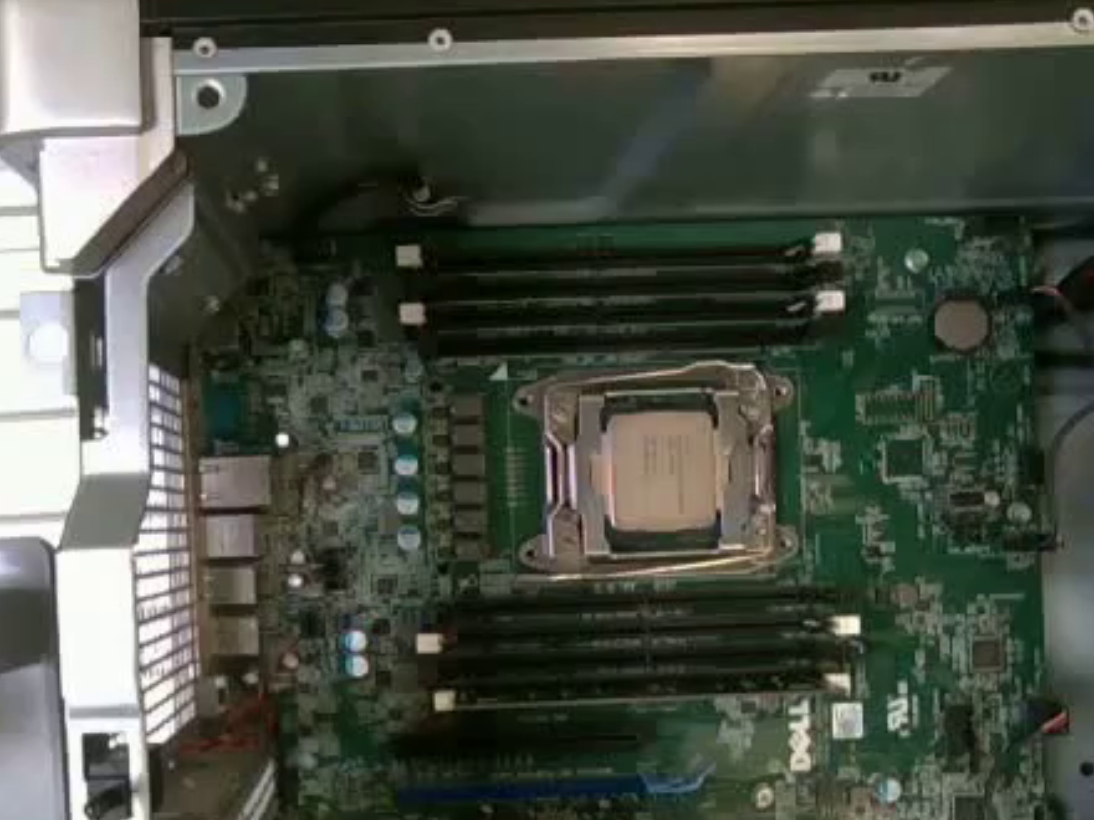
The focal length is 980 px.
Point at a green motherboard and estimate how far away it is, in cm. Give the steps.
Pixel: (834, 769)
Edges: (257, 618), (1040, 618)
Span in the image = 1040 - 257 = 783 px
Physical span ≈ 28.8 cm
Depth = focal length × physical span / span in the image = 980 × 28.8 / 783 = 36.0 cm
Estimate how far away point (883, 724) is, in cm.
35.9
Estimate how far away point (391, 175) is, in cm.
30.8
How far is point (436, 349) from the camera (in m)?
0.354
